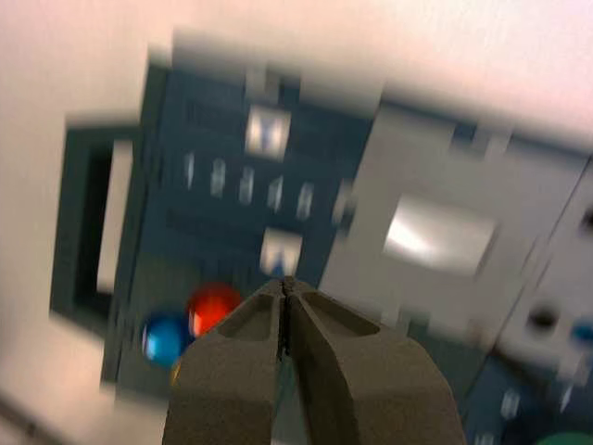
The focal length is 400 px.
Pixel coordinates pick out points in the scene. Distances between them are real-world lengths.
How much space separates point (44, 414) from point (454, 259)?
0.38 meters

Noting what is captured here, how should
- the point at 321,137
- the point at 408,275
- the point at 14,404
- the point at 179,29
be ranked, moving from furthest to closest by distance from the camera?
the point at 14,404
the point at 179,29
the point at 408,275
the point at 321,137

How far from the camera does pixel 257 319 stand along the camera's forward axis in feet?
0.32

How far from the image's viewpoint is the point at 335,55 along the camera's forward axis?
10.25 inches

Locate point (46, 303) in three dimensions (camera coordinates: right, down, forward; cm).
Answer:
(-21.1, 6.9, 31.4)

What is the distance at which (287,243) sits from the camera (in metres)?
0.20

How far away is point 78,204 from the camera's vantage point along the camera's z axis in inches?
7.85

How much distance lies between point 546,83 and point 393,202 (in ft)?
0.50

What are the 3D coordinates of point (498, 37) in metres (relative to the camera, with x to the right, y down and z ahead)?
(0.127, -0.117, 0.258)

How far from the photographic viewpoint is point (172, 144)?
19.0 centimetres

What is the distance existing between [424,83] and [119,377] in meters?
0.27

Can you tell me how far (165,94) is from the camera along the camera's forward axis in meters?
0.18

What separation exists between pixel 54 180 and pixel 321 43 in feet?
0.72

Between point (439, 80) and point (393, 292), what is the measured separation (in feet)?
0.48

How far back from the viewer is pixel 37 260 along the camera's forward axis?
303mm

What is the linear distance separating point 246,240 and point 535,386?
0.18 metres

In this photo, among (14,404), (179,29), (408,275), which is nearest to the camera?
(408,275)

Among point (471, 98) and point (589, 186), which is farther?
point (471, 98)

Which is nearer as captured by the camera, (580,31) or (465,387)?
(465,387)

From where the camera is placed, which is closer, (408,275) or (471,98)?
(408,275)

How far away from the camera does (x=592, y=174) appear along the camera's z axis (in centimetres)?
19.6

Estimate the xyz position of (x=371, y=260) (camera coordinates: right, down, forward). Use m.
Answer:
(0.038, 0.019, 0.208)

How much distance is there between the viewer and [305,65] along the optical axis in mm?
262
